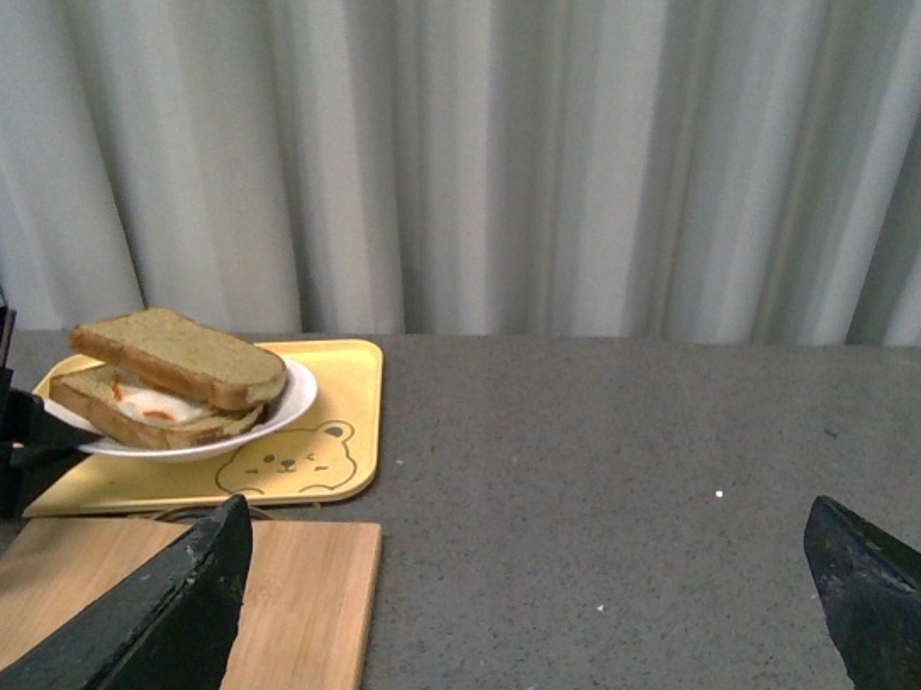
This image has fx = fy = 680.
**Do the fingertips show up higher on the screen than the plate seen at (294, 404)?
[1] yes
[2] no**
2

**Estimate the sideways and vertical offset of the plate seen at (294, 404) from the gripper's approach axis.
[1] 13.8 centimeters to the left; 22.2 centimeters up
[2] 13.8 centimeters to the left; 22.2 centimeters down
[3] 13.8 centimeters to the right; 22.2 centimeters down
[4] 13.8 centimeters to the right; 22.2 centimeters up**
2

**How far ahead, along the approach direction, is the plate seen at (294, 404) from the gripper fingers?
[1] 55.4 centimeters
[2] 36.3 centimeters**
2

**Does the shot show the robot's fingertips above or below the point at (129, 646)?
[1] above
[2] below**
1

